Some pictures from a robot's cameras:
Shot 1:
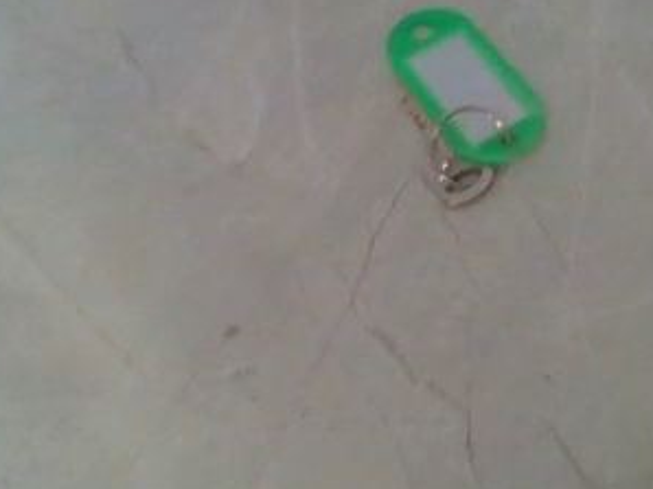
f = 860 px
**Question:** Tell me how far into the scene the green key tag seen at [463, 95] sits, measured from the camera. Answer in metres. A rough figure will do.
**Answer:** 0.20m

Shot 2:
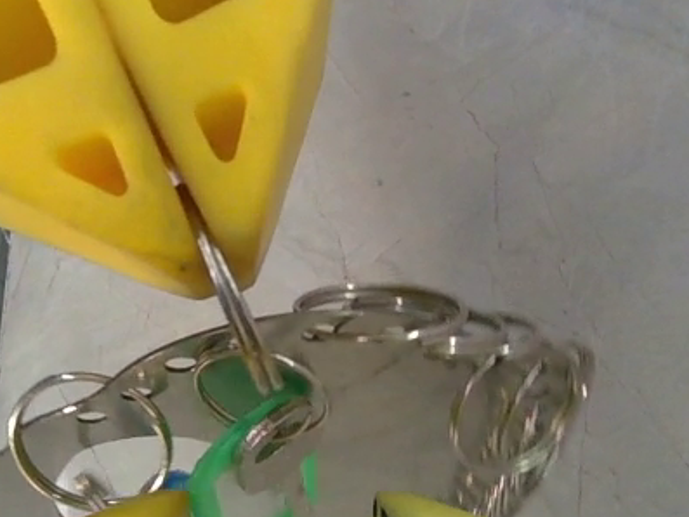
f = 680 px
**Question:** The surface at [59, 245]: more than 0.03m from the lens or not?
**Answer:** yes

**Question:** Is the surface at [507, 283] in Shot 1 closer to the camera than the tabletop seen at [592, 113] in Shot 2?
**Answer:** yes

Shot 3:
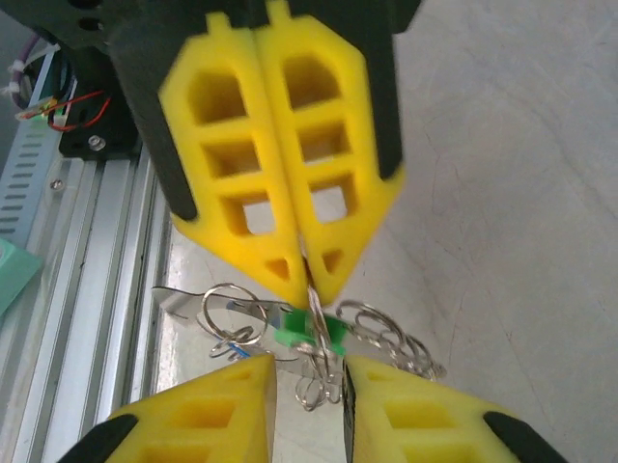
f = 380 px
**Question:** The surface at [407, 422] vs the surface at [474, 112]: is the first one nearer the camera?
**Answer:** yes

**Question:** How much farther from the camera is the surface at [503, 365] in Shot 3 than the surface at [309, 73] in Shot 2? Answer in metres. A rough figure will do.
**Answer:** 0.20m

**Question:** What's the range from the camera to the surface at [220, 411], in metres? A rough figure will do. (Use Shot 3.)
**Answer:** 0.07m

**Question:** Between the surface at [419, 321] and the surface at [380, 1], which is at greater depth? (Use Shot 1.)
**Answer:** the surface at [380, 1]

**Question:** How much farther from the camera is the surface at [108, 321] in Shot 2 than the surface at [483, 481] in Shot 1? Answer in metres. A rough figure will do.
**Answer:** 0.11m

